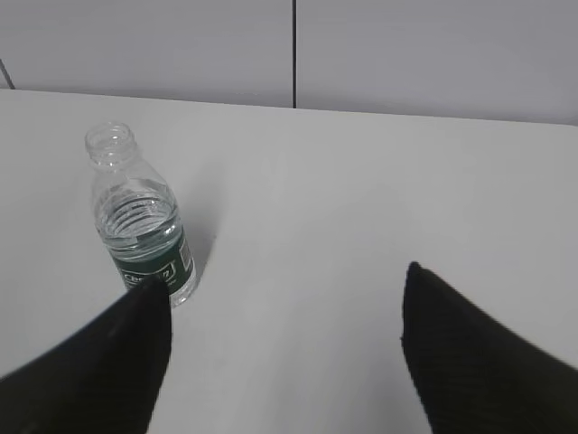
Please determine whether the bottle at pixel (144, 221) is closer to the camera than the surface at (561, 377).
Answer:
no
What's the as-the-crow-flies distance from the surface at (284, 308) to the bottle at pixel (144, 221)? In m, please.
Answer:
0.146 metres
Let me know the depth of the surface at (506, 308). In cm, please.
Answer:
38.8 centimetres
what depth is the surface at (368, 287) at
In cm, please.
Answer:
40.3 centimetres
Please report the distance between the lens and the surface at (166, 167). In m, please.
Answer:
0.513 metres
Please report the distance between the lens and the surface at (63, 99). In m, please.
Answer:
0.605 metres
